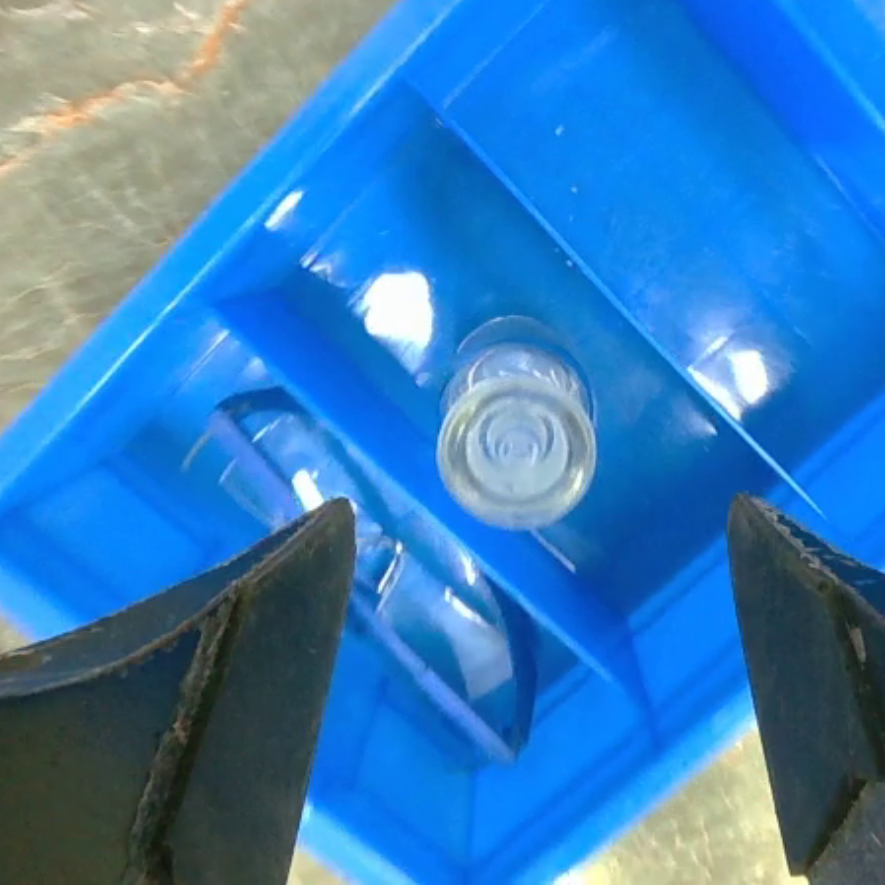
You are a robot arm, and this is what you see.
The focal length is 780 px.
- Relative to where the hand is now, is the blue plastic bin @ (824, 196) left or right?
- Right.
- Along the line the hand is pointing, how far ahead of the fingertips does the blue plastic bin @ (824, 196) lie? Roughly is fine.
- 14 cm.
